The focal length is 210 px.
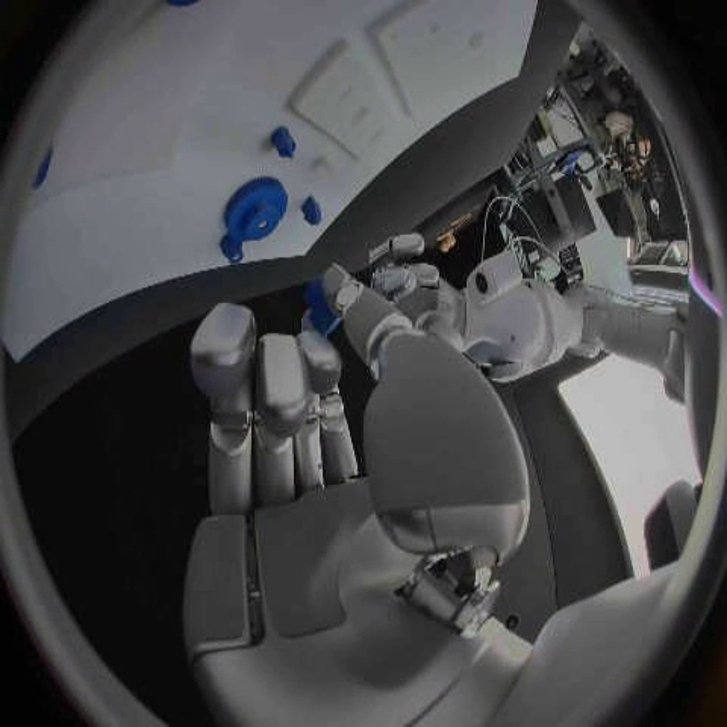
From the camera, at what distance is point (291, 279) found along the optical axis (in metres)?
0.41

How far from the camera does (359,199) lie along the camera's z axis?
0.28 metres

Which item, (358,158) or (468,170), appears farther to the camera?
(468,170)

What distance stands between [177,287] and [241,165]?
0.15 meters

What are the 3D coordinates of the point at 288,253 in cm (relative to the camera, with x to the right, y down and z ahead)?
(-10.6, -13.6, 28.7)

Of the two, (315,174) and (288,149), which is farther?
(315,174)

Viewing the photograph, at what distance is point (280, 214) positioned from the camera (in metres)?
0.17

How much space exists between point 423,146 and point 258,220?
0.797ft

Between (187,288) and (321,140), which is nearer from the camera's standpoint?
(321,140)

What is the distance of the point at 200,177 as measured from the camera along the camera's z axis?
0.09m

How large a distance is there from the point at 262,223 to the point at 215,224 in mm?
44

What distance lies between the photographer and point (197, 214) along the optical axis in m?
0.12

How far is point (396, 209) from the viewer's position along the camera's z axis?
1.310 feet

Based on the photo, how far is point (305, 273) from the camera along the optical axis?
1.412ft

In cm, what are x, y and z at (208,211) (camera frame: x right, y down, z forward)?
(-12.1, -9.9, 12.2)

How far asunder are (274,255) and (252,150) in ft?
0.54

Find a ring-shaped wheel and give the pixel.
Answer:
[256, 209]

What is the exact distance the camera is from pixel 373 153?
7.23 inches
